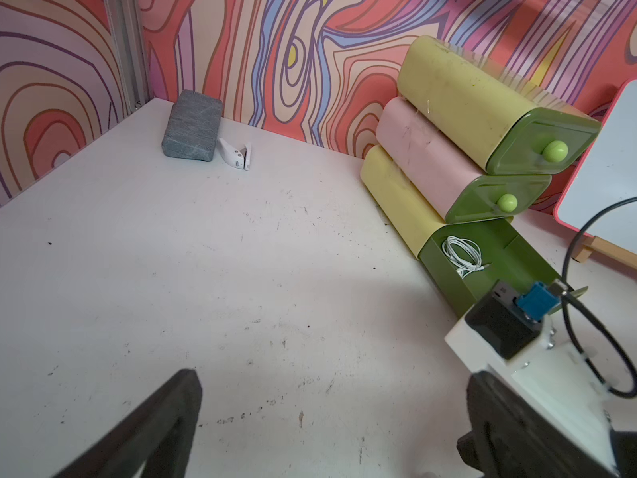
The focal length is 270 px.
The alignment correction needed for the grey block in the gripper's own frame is 22.4 centimetres to the left and 3.4 centimetres up.
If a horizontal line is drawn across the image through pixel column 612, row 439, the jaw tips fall above it.
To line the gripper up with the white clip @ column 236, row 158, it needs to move 16.1 centimetres to the left.
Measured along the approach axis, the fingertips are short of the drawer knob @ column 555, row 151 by 24.6 centimetres.
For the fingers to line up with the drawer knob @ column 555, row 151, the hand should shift 24.3 centimetres to the right.
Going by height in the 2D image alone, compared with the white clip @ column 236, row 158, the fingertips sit lower.
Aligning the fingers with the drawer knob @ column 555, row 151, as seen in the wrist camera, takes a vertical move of 3.0 centimetres up.
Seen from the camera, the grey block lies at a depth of 40.2 centimetres.
